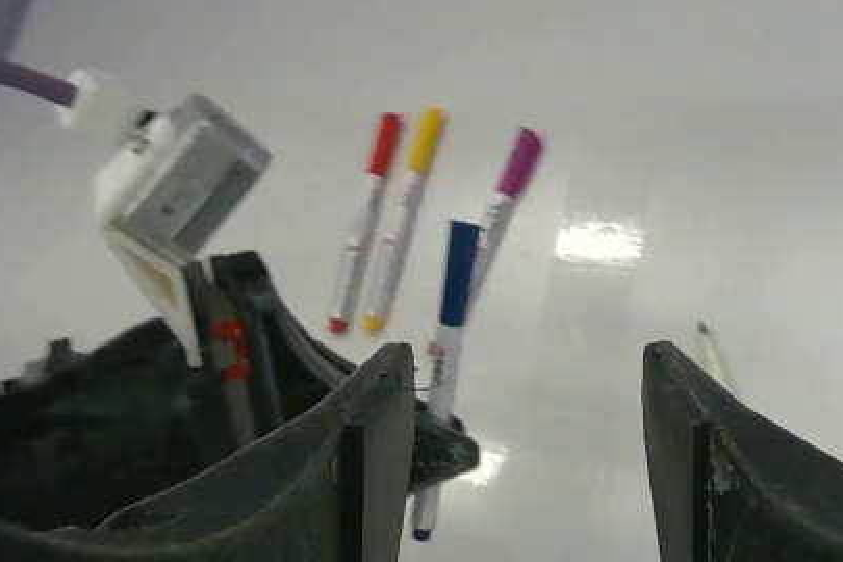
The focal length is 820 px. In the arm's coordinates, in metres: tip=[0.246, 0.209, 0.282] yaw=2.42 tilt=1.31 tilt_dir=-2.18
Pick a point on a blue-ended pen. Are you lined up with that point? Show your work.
Blue-ended pen: pixel (463, 240)
Where the gripper would land, going straight down: (746, 514)
Gap right in the image ≈ -0.074 m
Gap up in the image ≈ 0.087 m
Image right, in the arm's axes = (cos(yaw), sin(yaw)) = (cos(2.42), sin(2.42)) = (-0.751, 0.661)
Image up, in the arm's axes = (-sin(yaw), cos(yaw)) = (-0.661, -0.751)
Move = gap right * image right + gap up * image up = -0.074 * (-0.751, 0.661) + 0.087 * (-0.661, -0.751) = (-0.002, -0.114) m
New position = tip + move = (0.246, 0.209) + (-0.002, -0.114) = (0.244, 0.095) m
Distance to move = sqrt((-0.002)^2 + (-0.114)^2) = 0.114 m
Lined up (within 0.02 m)? 0.114 >= 0.02, so no
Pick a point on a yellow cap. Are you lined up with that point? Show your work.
Yellow cap: pixel (433, 121)
Where the gripper would land, going straight down: (746, 514)
Gap right in the image ≈ -0.162 m
Gap up in the image ≈ 0.237 m
Image right, in the arm's axes = (cos(yaw), sin(yaw)) = (cos(2.42), sin(2.42)) = (-0.751, 0.661)
Image up, in the arm's axes = (-sin(yaw), cos(yaw)) = (-0.661, -0.751)
Move = gap right * image right + gap up * image up = -0.162 * (-0.751, 0.661) + 0.237 * (-0.661, -0.751) = (-0.035, -0.285) m
New position = tip + move = (0.246, 0.209) + (-0.035, -0.285) = (0.211, -0.076) m
Distance to move = sqrt((-0.035)^2 + (-0.285)^2) = 0.287 m
Lined up (within 0.02 m)? 0.287 >= 0.02, so no
